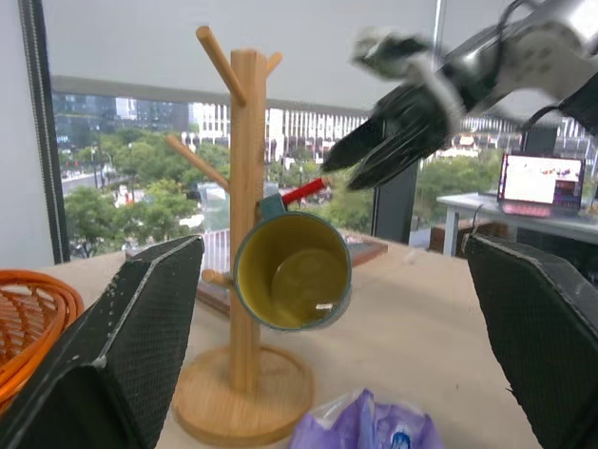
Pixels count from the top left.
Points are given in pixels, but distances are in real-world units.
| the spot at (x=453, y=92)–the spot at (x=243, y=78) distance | 17 cm |
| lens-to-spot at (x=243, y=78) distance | 26 cm |
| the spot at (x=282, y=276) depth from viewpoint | 30 cm |
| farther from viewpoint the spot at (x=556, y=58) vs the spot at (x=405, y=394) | The spot at (x=405, y=394) |
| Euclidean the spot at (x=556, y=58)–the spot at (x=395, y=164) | 14 cm |
